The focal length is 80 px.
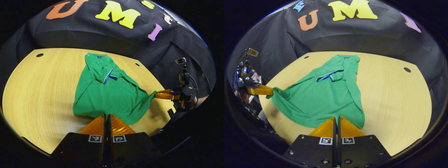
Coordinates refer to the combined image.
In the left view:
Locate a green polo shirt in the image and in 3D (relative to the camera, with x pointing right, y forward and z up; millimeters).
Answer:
[108, 95], at (-11, 246, -45)

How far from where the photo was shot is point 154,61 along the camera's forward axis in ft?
2.96

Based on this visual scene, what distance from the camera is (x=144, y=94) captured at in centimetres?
31.8

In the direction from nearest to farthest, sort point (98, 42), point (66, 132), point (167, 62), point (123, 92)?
point (66, 132), point (123, 92), point (98, 42), point (167, 62)

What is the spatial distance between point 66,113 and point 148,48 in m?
0.92

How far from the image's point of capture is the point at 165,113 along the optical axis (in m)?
0.28

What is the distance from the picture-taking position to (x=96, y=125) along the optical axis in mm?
95

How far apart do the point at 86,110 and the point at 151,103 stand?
0.28 meters

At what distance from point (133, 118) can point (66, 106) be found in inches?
7.87

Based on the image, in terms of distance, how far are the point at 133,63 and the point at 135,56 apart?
8.44 inches

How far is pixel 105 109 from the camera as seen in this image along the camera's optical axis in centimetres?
20.3

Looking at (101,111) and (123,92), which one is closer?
(101,111)

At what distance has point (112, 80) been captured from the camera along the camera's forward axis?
311mm

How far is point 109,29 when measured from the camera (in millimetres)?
434

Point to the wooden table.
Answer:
(41, 93)

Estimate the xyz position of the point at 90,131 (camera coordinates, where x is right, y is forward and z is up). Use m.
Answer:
(-0.028, 0.078, -0.072)

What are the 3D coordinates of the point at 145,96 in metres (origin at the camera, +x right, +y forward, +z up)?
(0.150, 0.306, -0.065)

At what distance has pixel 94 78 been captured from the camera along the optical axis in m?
0.28

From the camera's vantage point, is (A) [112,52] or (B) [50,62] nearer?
(B) [50,62]
